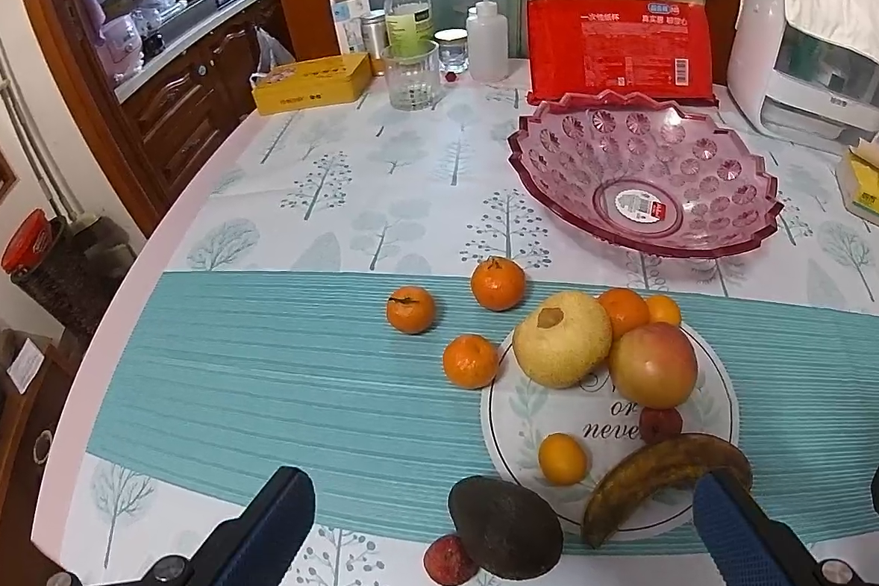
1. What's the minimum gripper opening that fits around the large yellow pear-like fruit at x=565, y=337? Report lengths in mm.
That'd be about 71 mm.
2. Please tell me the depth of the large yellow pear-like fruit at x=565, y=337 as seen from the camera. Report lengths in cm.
Somewhere near 30.6 cm.
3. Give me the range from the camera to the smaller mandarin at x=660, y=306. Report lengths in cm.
Somewhere near 35.8 cm.
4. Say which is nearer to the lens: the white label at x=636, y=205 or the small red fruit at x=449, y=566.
The small red fruit.
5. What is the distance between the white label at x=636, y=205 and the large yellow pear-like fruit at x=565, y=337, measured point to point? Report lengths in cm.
Straight line: 23.3 cm.
